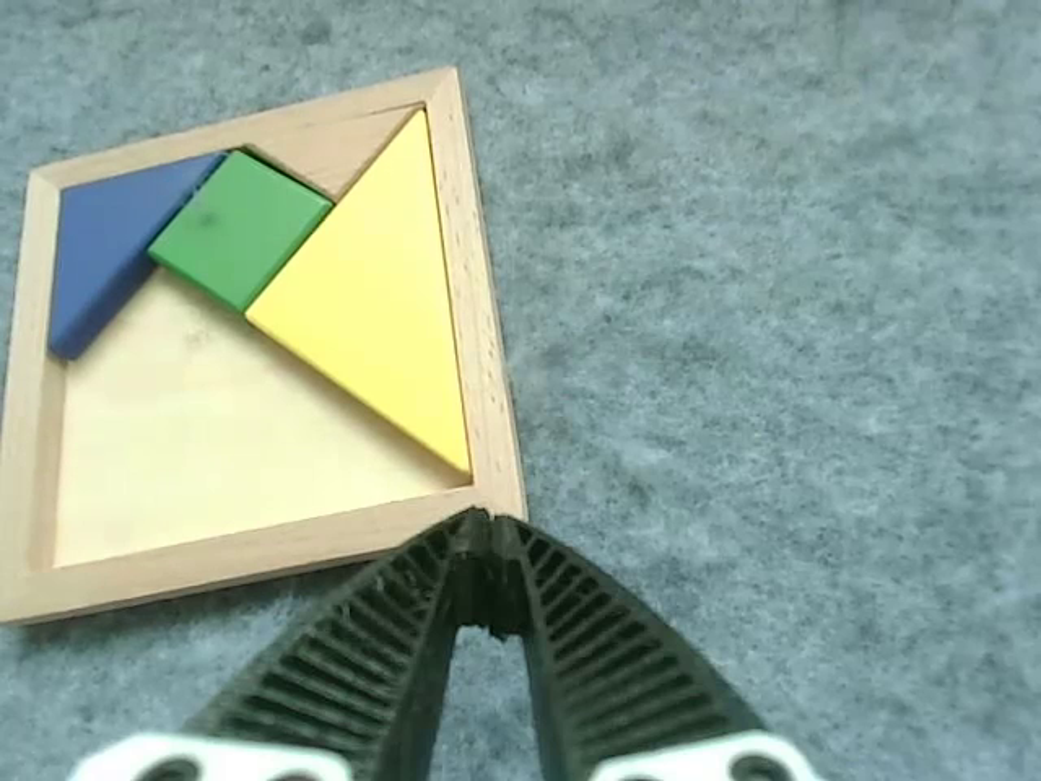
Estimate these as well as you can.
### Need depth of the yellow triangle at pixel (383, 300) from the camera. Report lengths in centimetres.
16.7

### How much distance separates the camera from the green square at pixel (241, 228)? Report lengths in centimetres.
17.9

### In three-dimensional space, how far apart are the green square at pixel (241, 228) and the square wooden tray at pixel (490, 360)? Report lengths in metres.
0.073

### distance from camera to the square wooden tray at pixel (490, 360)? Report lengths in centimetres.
15.9

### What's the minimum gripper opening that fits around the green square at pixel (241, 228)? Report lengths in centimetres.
3.4

